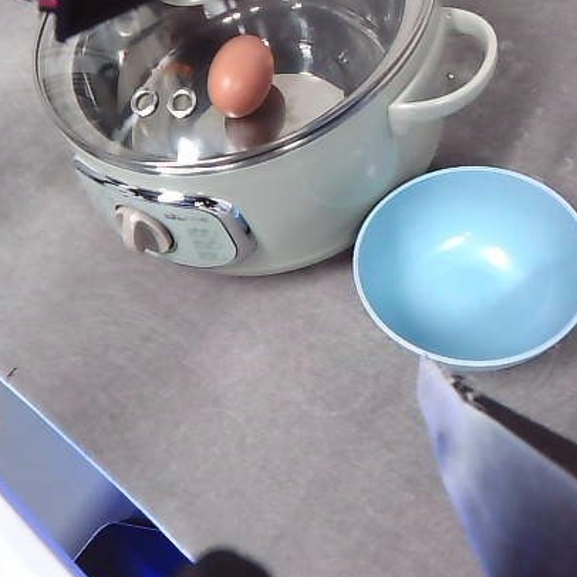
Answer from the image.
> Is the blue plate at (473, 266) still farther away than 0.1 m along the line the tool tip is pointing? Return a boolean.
true
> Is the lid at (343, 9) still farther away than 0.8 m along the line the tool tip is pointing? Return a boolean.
false
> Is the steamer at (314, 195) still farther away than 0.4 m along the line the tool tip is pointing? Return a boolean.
false
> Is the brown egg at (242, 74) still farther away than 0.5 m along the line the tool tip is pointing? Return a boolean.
false
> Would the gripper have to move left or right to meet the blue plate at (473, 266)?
Easy: right.
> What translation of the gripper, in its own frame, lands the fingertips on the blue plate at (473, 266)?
Move 0.158 m right, 0.069 m down and 0.242 m forward.
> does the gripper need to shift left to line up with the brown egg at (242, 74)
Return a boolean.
false
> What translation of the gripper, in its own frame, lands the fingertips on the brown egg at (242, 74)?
The fingertips will meet the brown egg at (242, 74) after a gripper-frame move of 0.021 m right, 0.036 m up and 0.315 m forward.
